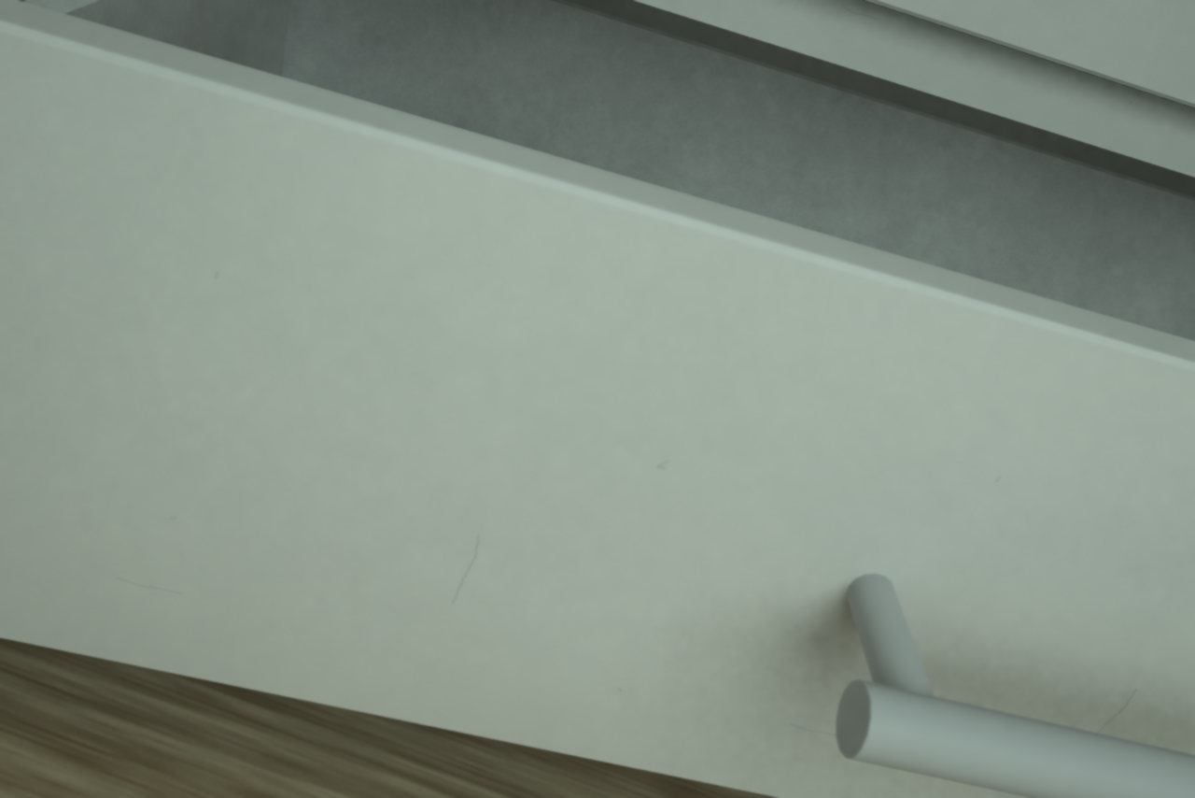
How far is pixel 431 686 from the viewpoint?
182 mm

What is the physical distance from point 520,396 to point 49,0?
0.14 meters

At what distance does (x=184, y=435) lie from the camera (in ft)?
0.51

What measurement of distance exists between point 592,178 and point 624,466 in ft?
0.15

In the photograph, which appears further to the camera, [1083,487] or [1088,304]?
[1088,304]

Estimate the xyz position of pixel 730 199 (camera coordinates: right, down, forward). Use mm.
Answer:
(53, -79, 400)

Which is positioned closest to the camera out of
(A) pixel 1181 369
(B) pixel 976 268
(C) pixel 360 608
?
(A) pixel 1181 369

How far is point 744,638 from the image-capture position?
17.5cm

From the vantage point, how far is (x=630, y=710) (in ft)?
0.61

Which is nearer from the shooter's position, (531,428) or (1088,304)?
(531,428)

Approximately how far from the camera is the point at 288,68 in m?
0.38

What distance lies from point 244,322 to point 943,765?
0.383 feet

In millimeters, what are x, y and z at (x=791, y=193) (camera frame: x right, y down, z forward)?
(77, -81, 398)

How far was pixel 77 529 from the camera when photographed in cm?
16.4

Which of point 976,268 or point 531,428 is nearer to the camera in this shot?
point 531,428

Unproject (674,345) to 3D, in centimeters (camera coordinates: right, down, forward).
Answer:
(1.1, -0.8, 14.6)

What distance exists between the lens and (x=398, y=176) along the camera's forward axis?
0.13 m

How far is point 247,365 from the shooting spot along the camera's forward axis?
0.15 m

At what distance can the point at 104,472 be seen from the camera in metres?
0.16

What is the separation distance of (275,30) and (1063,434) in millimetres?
303

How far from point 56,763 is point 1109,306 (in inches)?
16.09

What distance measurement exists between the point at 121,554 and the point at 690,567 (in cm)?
9.5

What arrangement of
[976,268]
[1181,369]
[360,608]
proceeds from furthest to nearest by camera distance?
[976,268] → [360,608] → [1181,369]
